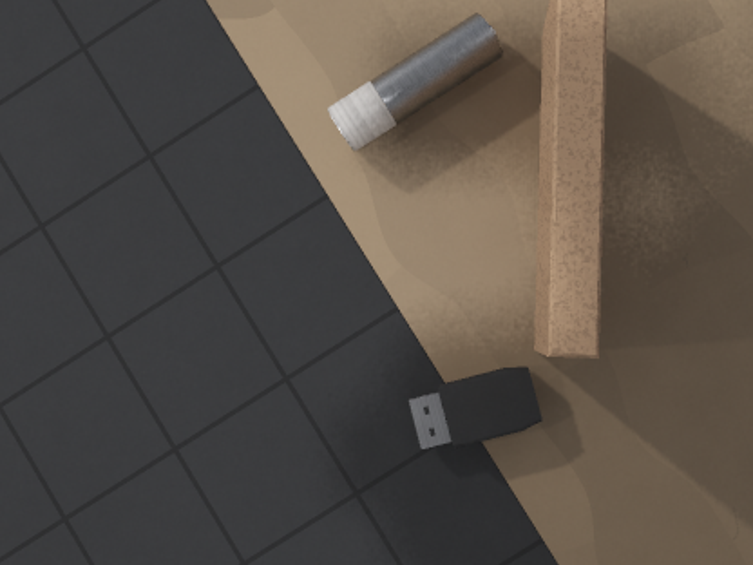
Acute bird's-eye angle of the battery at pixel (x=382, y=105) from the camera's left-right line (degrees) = 32
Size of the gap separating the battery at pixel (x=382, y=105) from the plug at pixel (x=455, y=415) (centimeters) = 7.0
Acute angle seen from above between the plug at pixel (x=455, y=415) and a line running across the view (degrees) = 15
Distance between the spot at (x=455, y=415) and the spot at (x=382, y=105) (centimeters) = 8.7
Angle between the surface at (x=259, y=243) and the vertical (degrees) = 90
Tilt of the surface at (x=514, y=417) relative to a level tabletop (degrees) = 2
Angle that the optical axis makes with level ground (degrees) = 83
